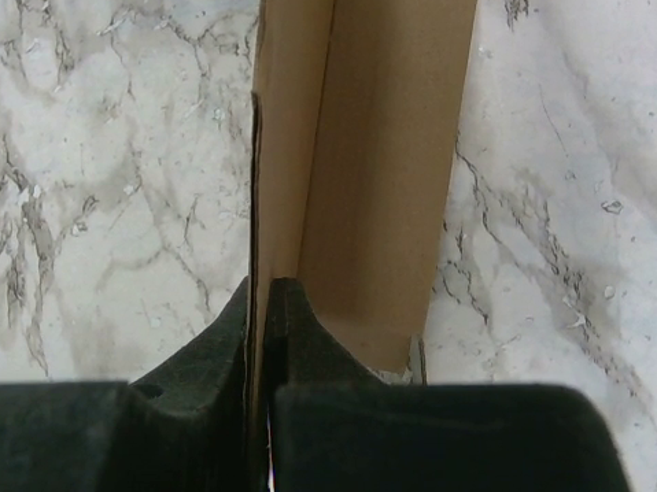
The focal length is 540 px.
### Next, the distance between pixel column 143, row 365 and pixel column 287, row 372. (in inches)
About 10.7 in, straight-line.

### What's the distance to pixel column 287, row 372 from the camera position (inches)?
Pixel column 287, row 372 sits about 3.3 in away.

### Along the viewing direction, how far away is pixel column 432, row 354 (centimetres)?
It's roughly 29.1 cm from the lens.

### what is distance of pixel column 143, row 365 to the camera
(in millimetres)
Roughly 327 mm.

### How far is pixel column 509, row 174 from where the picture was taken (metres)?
Depth: 0.278 m.

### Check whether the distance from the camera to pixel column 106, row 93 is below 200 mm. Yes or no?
no

